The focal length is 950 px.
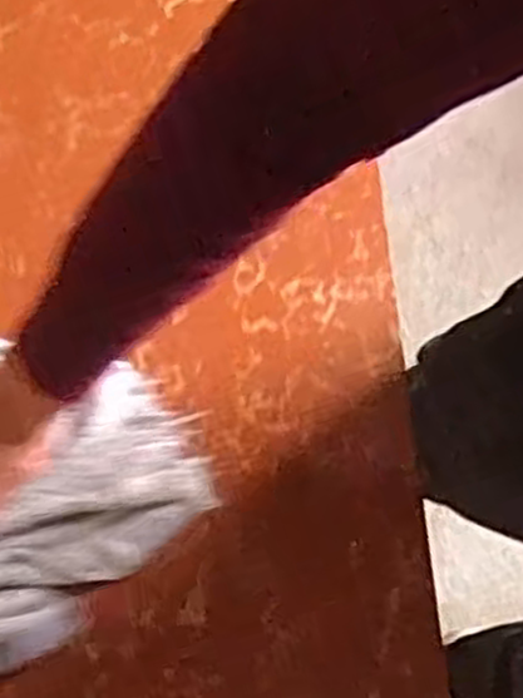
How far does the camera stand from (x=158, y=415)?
559 mm

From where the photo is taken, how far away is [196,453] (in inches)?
21.68

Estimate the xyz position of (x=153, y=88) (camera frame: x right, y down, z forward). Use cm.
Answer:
(-7.4, -17.4, 65.6)

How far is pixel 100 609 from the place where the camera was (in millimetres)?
510

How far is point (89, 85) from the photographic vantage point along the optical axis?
2.144 feet

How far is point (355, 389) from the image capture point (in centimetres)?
57.6

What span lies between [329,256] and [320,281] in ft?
0.059

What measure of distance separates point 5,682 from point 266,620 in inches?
5.85

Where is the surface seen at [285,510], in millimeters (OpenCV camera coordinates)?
(13, 94, 548)

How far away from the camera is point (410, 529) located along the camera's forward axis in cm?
55.4

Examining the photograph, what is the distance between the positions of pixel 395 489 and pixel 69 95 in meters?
0.337

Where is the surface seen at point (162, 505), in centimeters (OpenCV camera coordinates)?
(-5.7, 9.0, 53.6)

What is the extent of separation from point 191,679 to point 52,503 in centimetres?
12.5

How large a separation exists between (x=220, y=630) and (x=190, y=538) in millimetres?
54

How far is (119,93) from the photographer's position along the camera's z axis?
65.0 cm

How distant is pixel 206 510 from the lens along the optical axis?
21.24 inches

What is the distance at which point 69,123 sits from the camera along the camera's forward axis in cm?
63.9
